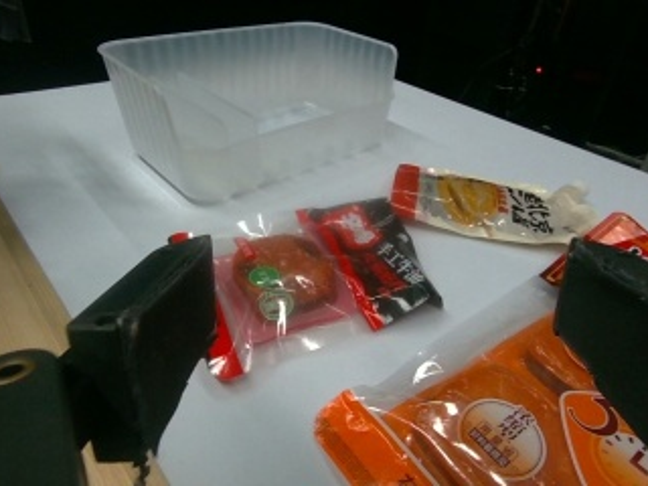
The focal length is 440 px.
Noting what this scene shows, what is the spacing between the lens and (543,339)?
23.0 centimetres

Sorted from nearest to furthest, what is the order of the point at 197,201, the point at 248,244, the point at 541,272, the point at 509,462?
the point at 509,462, the point at 248,244, the point at 541,272, the point at 197,201

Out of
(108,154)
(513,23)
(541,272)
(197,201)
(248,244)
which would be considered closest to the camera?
(248,244)

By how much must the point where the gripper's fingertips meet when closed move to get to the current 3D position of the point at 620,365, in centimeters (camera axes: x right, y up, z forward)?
(3.7, -1.5, -3.9)

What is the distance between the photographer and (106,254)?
11.60 inches

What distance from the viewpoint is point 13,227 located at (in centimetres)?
33.5

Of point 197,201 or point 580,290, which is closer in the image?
point 580,290

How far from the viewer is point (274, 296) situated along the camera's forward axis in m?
0.24

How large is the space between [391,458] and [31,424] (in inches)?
6.29

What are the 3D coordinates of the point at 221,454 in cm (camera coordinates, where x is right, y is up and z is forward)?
(-4.4, -9.2, 19.2)

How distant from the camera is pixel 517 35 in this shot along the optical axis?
161.7 centimetres

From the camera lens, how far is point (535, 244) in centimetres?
32.4

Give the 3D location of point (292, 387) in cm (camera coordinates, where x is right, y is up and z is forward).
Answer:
(-1.5, -7.2, 22.0)

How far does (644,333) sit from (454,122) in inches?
19.21

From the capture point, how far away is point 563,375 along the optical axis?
20.5 centimetres

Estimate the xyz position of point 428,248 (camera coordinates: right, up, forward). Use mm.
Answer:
(76, -4, 318)

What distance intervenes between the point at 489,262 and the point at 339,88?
0.27 metres

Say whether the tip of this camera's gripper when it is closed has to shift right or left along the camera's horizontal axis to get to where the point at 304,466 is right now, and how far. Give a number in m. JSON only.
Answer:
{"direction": "left", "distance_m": 0.021}

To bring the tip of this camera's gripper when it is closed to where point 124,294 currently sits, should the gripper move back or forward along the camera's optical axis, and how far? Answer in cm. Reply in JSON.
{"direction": "back", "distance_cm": 4.3}

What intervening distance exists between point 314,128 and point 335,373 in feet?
0.70

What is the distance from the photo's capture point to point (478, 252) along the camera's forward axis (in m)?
0.32

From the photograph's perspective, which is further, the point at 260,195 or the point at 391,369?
the point at 260,195

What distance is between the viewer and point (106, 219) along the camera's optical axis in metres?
0.32

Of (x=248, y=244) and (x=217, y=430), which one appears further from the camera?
(x=248, y=244)

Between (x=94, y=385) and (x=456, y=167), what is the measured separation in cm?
40.5

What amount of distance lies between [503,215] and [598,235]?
0.07 meters

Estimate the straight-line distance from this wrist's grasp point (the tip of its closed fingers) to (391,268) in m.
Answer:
0.17
